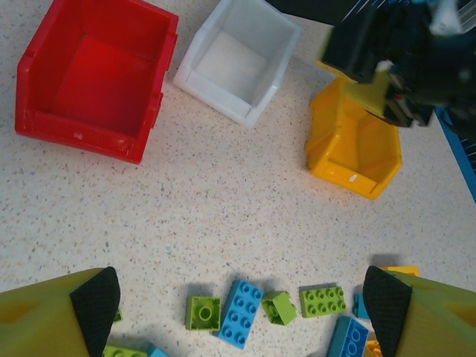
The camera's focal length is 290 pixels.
Which way, right or left in the image, would the blue brick at x=359, y=310 be shoved if the green lego at x=280, y=310 were pushed straight into it?
Answer: right
From the camera's view, which side of the gripper, left or right, is opposite the side the green lego at x=280, y=310 is on?
Answer: left
With x increasing toward the image's left edge, which of the blue lego at x=242, y=304 or the blue brick at x=359, y=310 has the smaller x?
Answer: the blue brick
